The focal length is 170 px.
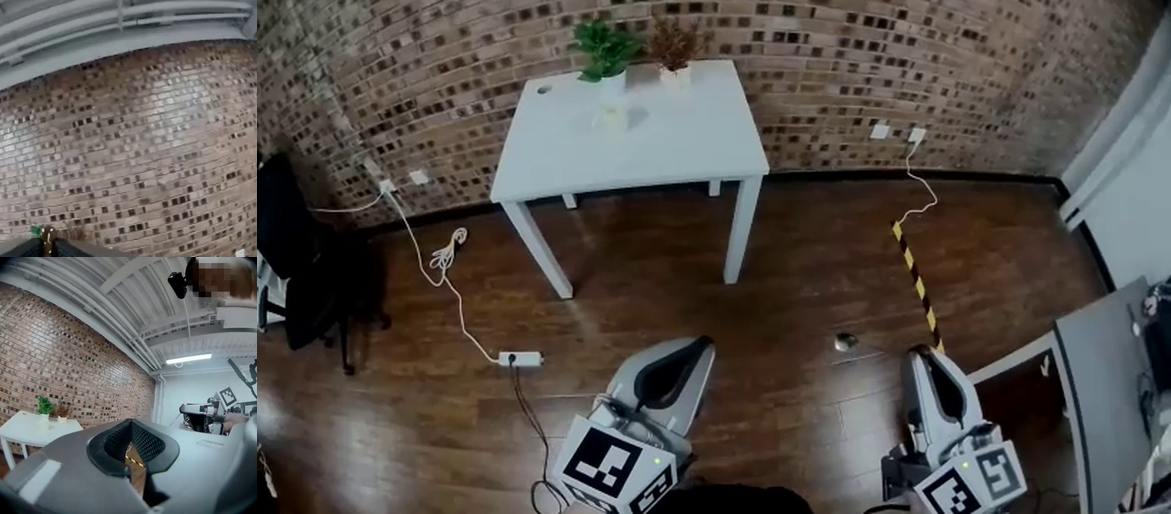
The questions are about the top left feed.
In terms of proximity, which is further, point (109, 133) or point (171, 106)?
point (171, 106)

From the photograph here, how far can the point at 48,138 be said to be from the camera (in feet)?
4.335

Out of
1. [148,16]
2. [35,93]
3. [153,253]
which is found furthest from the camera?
[148,16]

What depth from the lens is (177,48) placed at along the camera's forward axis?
1833mm

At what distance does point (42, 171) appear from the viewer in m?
1.222

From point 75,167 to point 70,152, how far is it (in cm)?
13.0

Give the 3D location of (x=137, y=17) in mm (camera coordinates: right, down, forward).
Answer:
(147, -1030, 1602)

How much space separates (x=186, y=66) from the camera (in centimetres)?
176.4

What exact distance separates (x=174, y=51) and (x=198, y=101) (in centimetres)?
55.9

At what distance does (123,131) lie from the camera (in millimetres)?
1441

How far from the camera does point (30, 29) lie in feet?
4.594

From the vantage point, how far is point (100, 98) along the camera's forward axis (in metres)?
1.511

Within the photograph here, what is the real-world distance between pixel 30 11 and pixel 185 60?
5.187ft

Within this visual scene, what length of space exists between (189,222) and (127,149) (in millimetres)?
740

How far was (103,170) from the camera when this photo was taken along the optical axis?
4.307 ft

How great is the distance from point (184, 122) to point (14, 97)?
155.6 cm

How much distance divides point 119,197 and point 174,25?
1870 mm

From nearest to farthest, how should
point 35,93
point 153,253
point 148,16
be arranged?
point 153,253
point 35,93
point 148,16

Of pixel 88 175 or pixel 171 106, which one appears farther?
pixel 171 106

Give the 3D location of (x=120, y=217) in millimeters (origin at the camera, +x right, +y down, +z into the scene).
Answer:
(-18, 655, 1218)

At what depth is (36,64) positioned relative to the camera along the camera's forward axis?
5.073ft

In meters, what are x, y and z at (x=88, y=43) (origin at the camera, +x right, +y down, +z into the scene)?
(-0.353, -0.873, 1.698)

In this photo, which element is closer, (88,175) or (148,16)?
(88,175)
